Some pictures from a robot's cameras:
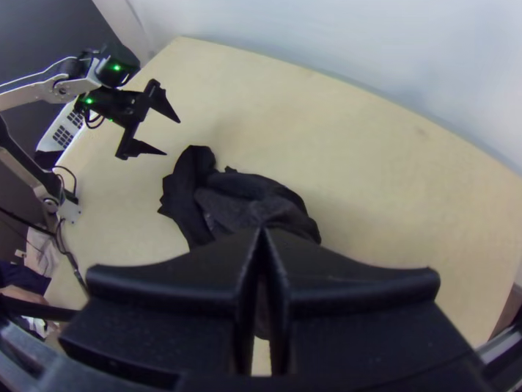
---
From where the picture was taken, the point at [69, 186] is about 62.9 cm away.
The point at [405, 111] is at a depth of 44.0 cm.
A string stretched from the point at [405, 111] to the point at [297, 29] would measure 31.8 cm.
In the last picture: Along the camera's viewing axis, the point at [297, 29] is 50.3 cm out.
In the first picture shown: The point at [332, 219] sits 40.6 cm from the camera.
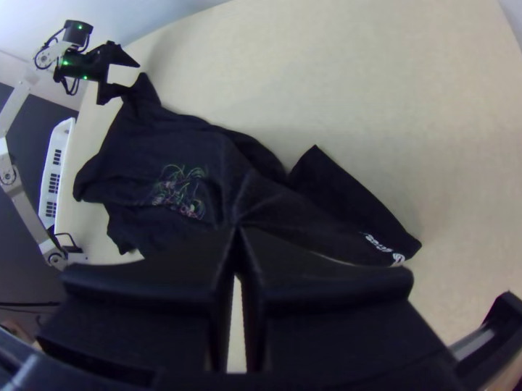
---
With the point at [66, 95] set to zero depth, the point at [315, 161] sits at -79.4 cm.
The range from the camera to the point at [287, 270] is 5.3 cm.
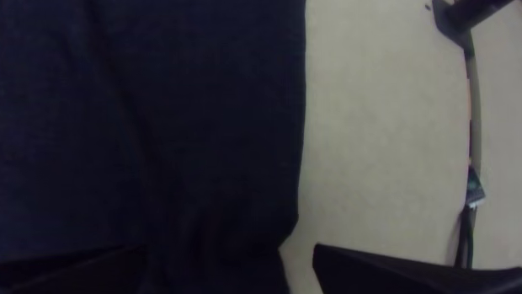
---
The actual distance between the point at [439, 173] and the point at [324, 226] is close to 10.2 cm.
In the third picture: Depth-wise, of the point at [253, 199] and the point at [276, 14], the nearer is the point at [253, 199].
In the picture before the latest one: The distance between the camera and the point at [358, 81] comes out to 28.7 cm.
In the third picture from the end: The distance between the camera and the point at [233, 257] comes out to 6.5 cm.
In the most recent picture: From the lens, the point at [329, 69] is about 17.9 cm away.
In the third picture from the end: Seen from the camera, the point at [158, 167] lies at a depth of 54.9 cm.
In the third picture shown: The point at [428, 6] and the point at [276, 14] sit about 15.8 cm from each other.
